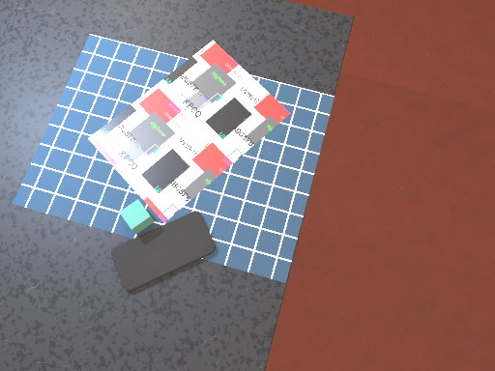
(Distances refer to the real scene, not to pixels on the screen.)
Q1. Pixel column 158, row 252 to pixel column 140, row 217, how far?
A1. 64 mm.

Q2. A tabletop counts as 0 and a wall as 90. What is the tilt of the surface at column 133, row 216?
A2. 0 deg.

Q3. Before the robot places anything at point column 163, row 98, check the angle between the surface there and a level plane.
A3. 0 deg.

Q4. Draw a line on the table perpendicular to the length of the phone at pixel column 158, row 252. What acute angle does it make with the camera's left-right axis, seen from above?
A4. 65 deg.

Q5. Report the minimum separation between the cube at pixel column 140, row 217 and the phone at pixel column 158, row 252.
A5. 7 mm.

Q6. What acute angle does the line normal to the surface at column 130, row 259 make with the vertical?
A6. 0 deg.

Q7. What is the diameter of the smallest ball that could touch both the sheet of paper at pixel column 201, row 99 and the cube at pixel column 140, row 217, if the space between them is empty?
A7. 6 mm.

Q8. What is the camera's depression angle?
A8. 72 deg.

